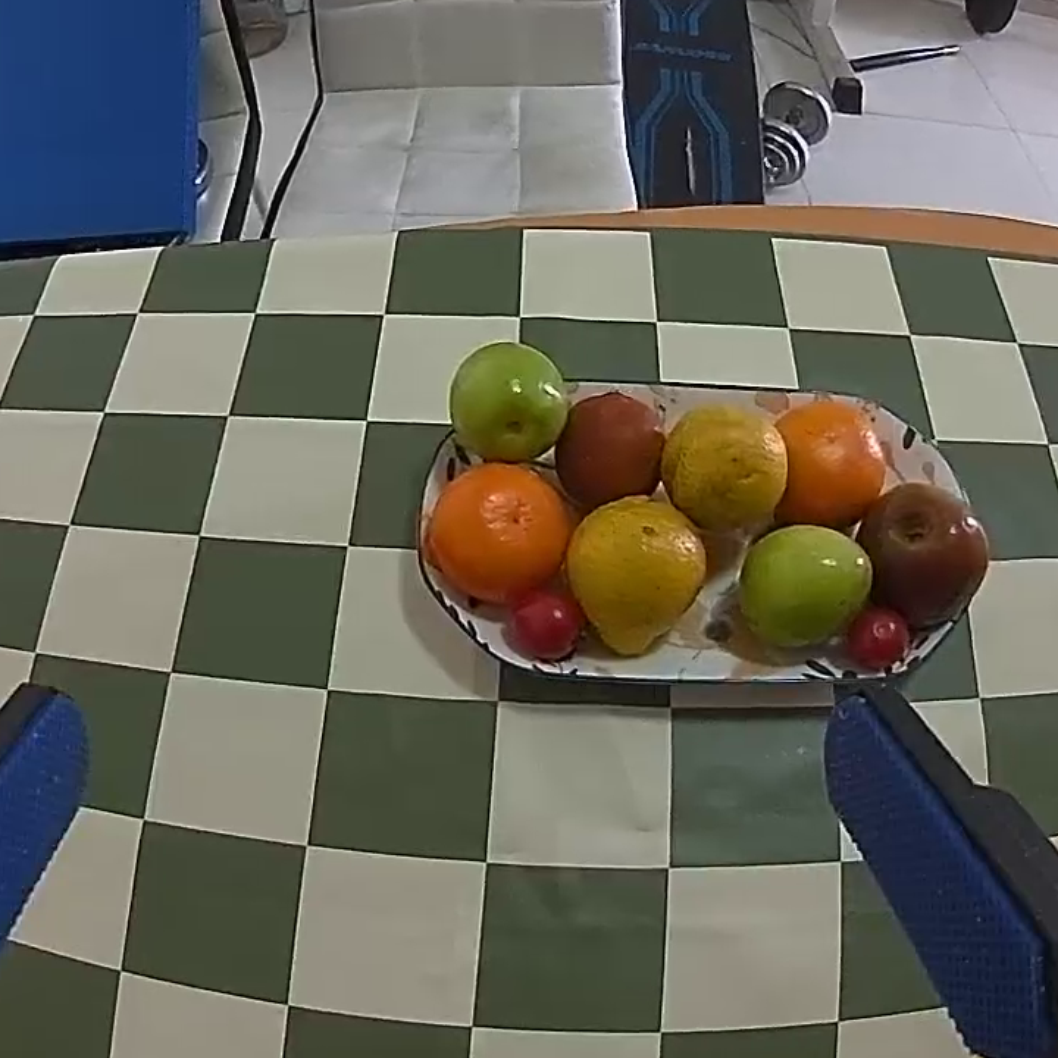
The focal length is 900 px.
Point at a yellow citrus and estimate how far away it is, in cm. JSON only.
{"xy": [723, 469], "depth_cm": 37.7}
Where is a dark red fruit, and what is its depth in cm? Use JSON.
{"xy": [612, 444], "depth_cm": 40.8}
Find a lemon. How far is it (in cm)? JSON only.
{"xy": [632, 572], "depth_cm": 36.7}
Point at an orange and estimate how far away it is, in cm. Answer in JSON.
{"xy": [830, 465], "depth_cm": 39.5}
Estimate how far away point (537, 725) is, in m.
0.395
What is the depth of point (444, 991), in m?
0.331
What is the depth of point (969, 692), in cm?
38.0
